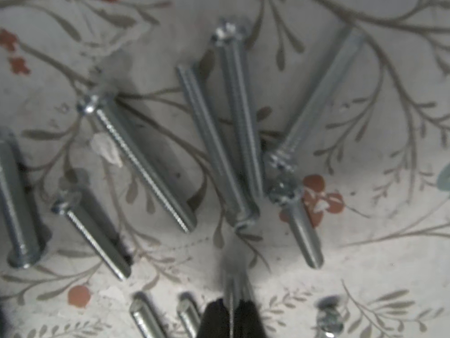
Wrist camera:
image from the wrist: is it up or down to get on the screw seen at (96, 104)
up
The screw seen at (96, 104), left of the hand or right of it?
left
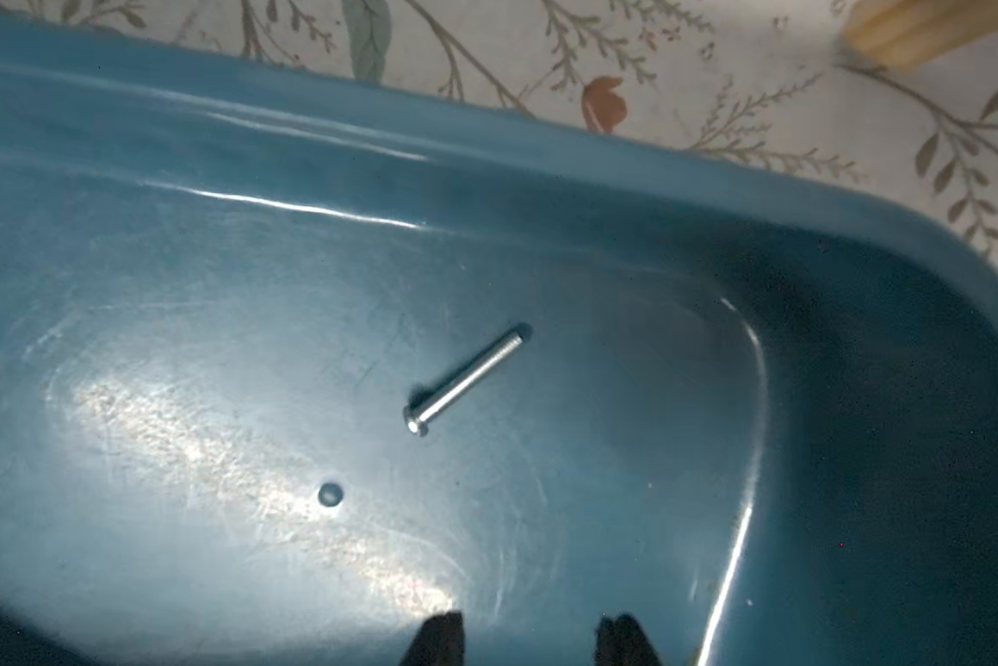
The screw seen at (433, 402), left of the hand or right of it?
left
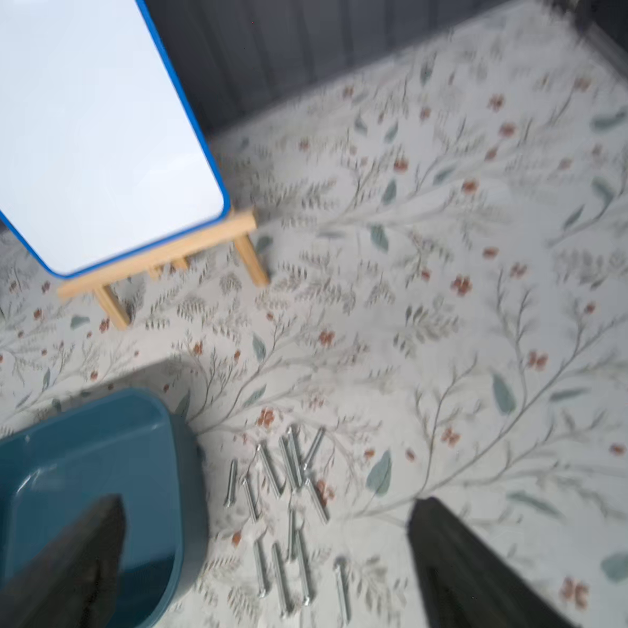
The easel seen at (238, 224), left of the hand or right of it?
left
